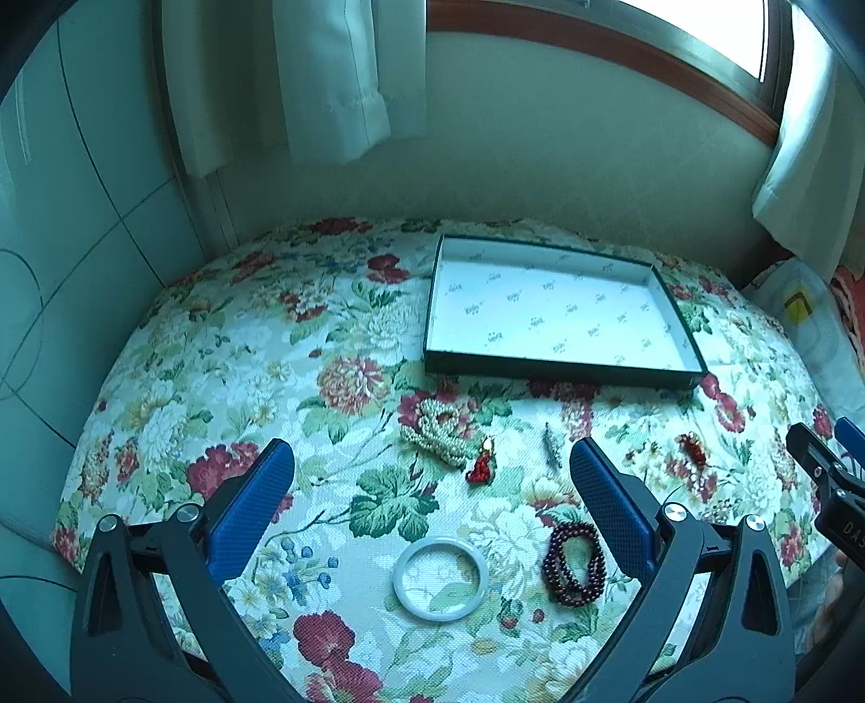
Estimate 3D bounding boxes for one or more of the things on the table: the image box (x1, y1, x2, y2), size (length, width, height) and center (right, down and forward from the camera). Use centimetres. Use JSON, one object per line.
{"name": "pearl bead necklace", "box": [400, 398, 473, 468], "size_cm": [6.2, 4.9, 1.6], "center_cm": [0.9, 6.8, 28.2]}

